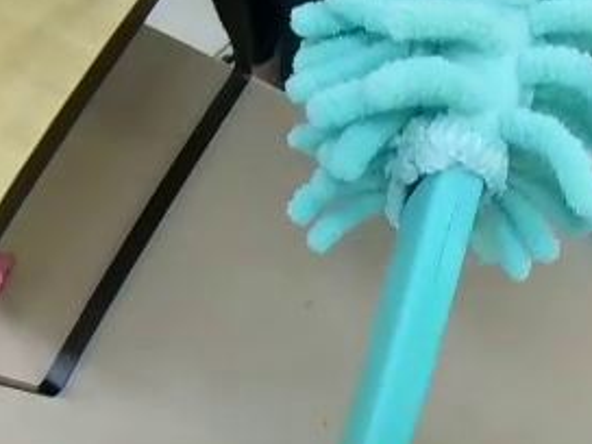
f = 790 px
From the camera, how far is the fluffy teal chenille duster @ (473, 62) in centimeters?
14.8
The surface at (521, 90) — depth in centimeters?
14.9
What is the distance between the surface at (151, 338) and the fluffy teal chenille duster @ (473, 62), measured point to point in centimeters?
28.7
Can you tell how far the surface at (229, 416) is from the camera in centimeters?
38.8
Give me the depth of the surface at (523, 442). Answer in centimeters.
38.5
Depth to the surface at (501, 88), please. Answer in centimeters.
14.8
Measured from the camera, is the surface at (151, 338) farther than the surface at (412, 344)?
yes
